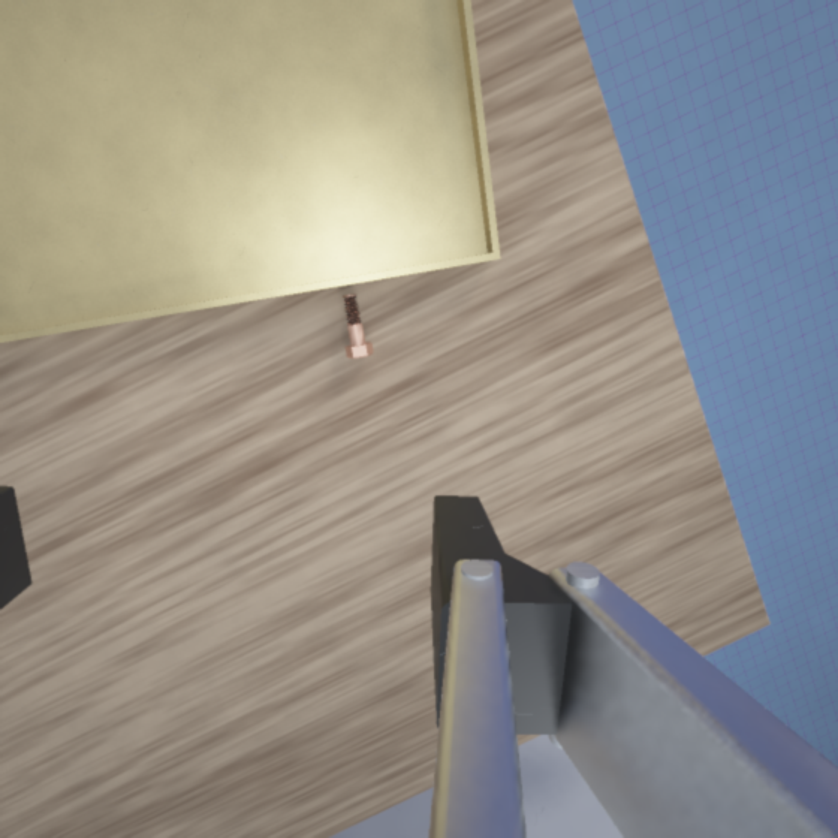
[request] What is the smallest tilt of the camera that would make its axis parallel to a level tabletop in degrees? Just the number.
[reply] 74
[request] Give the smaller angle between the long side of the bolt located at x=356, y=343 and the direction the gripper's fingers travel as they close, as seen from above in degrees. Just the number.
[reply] 80
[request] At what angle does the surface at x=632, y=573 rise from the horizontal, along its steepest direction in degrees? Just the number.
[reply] 0
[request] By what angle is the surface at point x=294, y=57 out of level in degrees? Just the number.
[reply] 0
